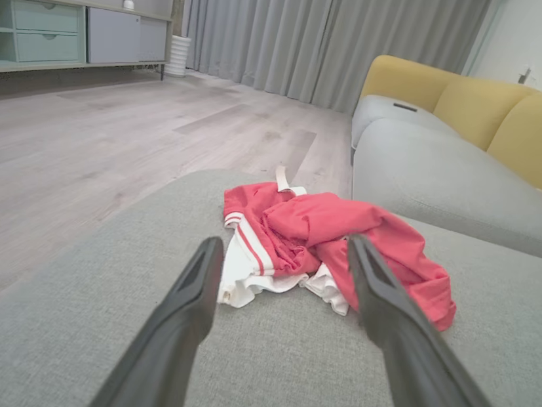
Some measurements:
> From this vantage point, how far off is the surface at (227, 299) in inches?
9.9 inches
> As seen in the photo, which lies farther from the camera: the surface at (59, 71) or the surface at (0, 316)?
the surface at (59, 71)
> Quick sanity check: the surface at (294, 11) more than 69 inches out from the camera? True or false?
true
